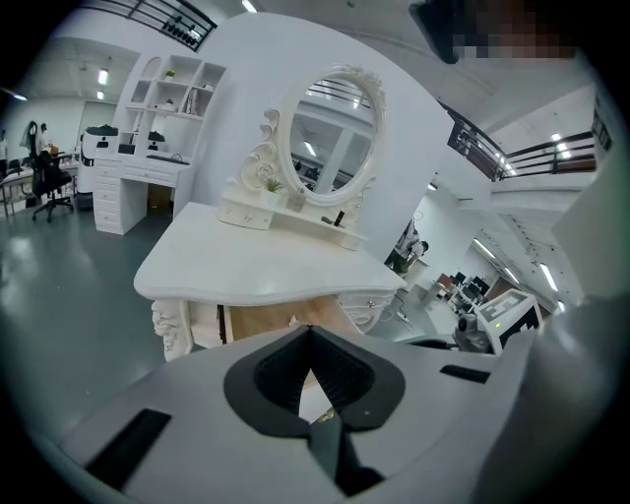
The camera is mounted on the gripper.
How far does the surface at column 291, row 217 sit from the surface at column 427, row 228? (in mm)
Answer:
4006 millimetres.
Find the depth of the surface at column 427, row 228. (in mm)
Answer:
3187 millimetres.
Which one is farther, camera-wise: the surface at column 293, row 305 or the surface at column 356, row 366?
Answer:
The surface at column 293, row 305.
